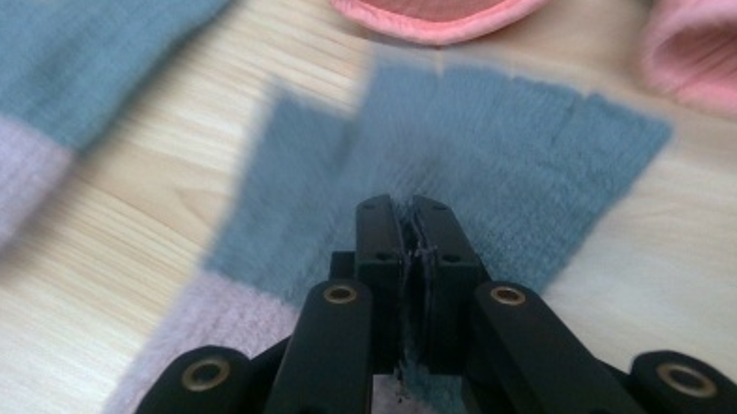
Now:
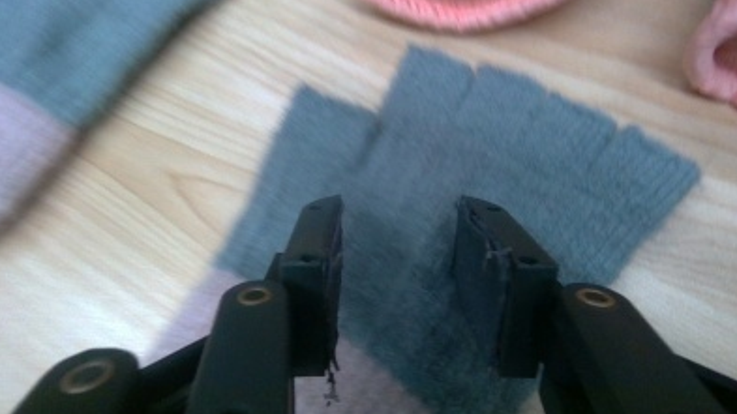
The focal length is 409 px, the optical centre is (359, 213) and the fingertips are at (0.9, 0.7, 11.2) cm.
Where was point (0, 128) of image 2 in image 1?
[2, 156]
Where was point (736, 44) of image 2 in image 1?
[671, 46]
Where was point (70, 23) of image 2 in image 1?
[66, 52]
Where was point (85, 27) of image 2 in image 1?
[81, 55]
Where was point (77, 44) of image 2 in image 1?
[76, 73]
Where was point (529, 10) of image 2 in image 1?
[498, 22]
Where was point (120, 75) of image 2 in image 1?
[120, 100]
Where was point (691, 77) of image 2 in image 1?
[638, 77]
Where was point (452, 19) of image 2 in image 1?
[432, 33]
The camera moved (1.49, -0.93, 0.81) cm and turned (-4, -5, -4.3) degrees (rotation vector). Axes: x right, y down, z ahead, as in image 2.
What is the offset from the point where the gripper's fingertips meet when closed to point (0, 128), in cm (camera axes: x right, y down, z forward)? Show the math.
Same point in image 1: (2, 156)
Lens distortion: small
Corrected for the turn = (2, 156) rotated by (4, 5, 4.3) degrees = (62, 107)
Shift in x = 62 − 0 = 62 px
Pixels from centre = 62 − 359 = -297 px
Depth = (focal length × move right − pixels from centre × move ahead) ÷ shift = (409 × 1.49 − (-297) × 0.81) ÷ 62 = (609.41 − (-240.57)) ÷ 62 = 849.98 ÷ 62 = 13.7 cm
Right of the camera = (x − centre x) × depth ÷ focal length = (0 − 359) × 13.7 ÷ 409 = -12.0 cm
Down from the camera = (y − centre y) × depth ÷ focal length = (128 − 213) × 13.7 ÷ 409 = -2.8 cm
From the fingertips = (right, down, depth) − fingertips = (-12.0, -2.8, 13.7) − (0.9, 0.7, 11.2) = (-12.9, -3.5, 2.5) cm
If I closed now, would that point be between the fingertips? no
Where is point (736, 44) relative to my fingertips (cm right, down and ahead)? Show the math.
Same point in image 1: (671, 46)
Lens distortion: small, but the shift is too small to rely on once the turn is undone
Depth ≈ 11.8 cm
Right of the camera = (x − centre x) × depth ÷ focal length = (736 − 359) × 11.8 ÷ 409 = 10.9 cm
Down from the camera = (y − centre y) × depth ÷ focal length = (44 − 213) × 11.8 ÷ 409 = -4.9 cm
From the fingertips = (right, down, depth) − fingertips = (10.9, -4.9, 11.8) − (0.9, 0.7, 11.2) = (10.0, -5.6, 0.6) cm
If I closed now, would that point be between the fingertips? no
